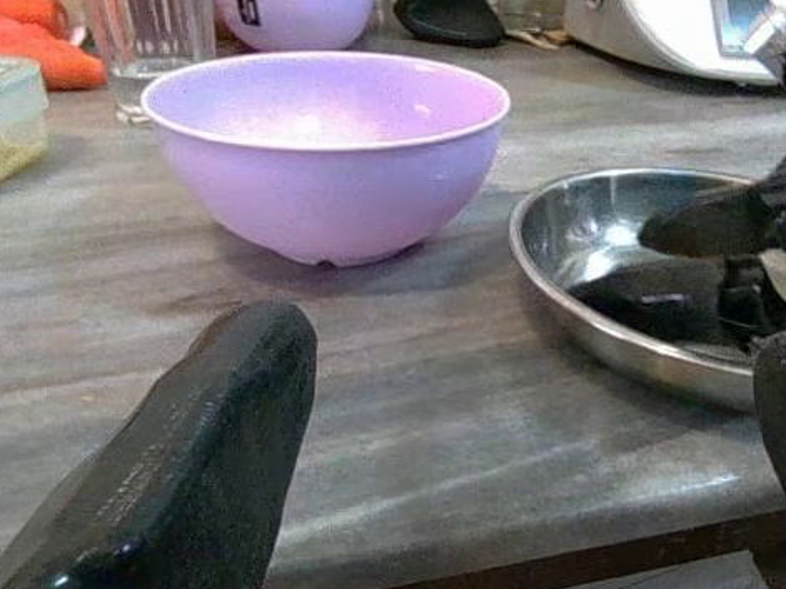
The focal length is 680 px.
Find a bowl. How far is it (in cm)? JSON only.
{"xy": [336, 157], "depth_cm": 21.3}
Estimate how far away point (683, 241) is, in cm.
24.2
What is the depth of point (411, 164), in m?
0.22
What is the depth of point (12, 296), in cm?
24.2
